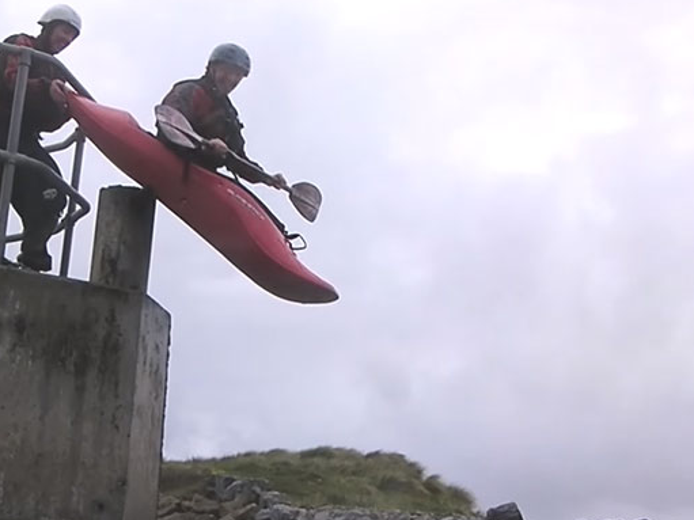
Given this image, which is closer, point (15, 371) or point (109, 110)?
point (15, 371)

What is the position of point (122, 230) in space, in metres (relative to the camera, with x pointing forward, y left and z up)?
(8.39, 1.40, 0.19)

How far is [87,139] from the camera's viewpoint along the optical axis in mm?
8912

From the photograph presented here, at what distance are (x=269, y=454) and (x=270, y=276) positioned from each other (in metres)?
23.4

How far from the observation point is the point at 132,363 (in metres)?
7.92

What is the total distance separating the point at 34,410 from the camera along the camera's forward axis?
24.6ft

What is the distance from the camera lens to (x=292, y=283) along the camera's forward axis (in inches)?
352

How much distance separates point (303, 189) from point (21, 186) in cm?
196

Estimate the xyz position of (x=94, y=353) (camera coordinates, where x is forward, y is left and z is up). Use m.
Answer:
(7.78, 1.46, -0.54)

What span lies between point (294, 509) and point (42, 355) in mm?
12101

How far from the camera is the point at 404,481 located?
29403 millimetres

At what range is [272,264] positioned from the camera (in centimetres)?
880

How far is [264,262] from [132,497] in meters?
1.83

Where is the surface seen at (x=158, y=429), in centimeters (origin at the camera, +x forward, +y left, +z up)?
(833, 117, -105)

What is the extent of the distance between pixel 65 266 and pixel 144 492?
5.24ft

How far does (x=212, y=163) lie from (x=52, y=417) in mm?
2102

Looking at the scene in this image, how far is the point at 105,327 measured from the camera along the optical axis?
25.9 ft

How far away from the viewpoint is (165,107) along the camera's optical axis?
8.69 metres

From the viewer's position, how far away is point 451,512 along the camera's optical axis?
25981 millimetres
